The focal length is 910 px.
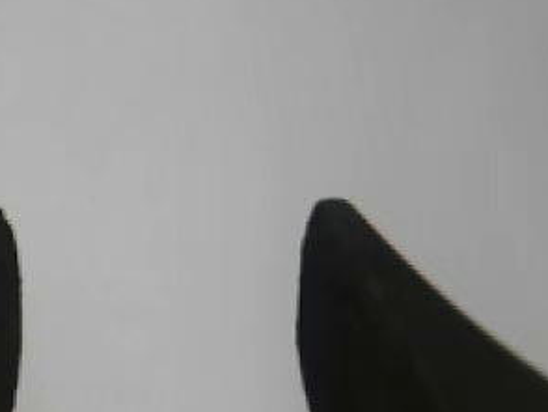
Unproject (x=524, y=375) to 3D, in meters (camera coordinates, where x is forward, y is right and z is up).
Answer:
(0.085, 0.021, -0.014)

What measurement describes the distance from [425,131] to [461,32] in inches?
2.36

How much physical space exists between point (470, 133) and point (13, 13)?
0.202 meters

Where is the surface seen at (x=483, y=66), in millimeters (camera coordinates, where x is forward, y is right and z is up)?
(408, 91, 62)

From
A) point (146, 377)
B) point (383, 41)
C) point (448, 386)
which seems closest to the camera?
point (448, 386)

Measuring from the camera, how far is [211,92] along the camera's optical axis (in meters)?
0.382

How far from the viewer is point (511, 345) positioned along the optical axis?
345 mm

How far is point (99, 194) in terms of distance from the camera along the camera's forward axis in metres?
0.350

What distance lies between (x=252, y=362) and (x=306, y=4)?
6.71 inches

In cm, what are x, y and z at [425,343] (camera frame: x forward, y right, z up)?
(8.8, 1.4, -1.2)

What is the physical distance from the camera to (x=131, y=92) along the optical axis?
0.376 metres

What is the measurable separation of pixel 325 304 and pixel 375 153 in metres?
0.271

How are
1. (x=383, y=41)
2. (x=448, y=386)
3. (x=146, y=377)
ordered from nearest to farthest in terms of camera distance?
(x=448, y=386), (x=146, y=377), (x=383, y=41)

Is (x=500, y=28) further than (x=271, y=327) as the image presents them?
Yes

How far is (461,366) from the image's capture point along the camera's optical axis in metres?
0.085

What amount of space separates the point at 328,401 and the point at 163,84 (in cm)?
28.2

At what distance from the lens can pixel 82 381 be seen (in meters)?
0.315

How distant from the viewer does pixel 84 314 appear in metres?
0.326

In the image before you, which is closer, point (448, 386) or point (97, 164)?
point (448, 386)

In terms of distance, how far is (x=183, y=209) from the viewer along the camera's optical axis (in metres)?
0.352

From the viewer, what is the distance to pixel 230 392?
32.1cm

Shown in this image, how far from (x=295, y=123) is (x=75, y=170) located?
9.2 centimetres
